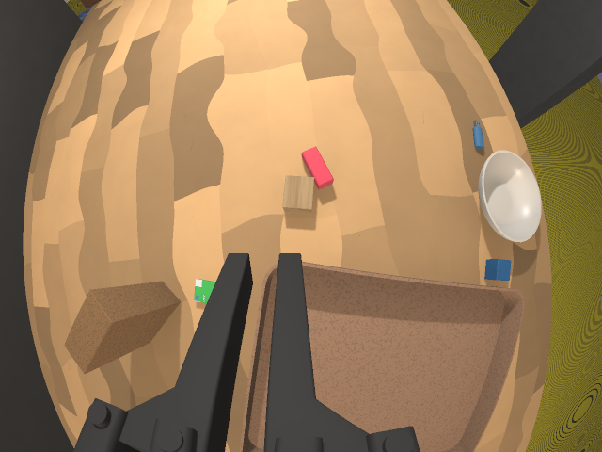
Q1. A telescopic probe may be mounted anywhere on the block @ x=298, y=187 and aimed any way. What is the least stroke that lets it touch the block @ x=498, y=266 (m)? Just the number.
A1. 0.220

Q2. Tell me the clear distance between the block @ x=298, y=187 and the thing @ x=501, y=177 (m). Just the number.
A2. 0.186

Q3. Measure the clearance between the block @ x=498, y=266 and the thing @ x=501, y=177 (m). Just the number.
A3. 0.022

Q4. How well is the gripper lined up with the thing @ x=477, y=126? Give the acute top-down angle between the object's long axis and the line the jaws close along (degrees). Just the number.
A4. 80

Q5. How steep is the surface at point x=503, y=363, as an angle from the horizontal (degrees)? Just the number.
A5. 89

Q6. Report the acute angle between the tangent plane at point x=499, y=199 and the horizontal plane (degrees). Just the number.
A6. 0

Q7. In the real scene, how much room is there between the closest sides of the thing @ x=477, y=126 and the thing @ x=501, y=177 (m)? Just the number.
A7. 0.022

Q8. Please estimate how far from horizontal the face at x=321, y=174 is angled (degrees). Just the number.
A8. 1

